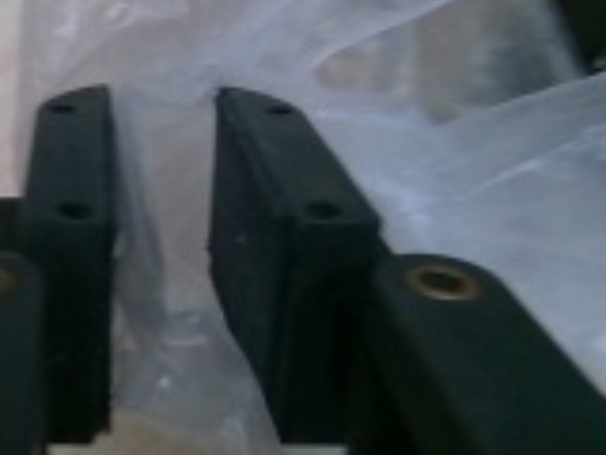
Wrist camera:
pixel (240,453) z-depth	11.0 cm
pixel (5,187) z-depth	13.5 cm
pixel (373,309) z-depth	7.9 cm
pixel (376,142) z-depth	13.9 cm
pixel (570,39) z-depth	15.2 cm
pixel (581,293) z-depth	13.7 cm
